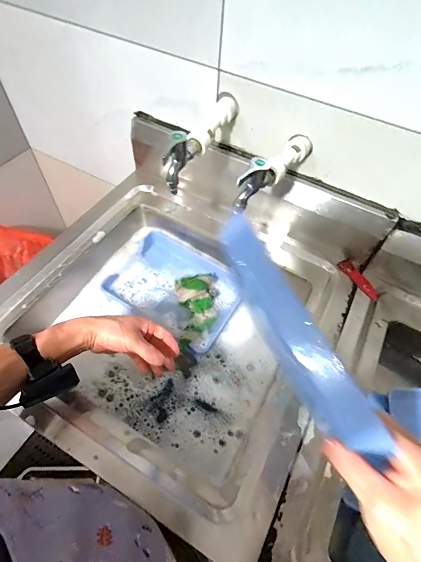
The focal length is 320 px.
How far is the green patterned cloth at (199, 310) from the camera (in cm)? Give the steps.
Edge pixels: (183, 277), (189, 346)
True span ≈ 15.2 cm
Span in pixels = √((189 − 183)² + (346 − 277)²) = 69 px
Distance from the camera = focal length × true span / span in pixels = 320 × 15.2 / 69 = 70.5 cm
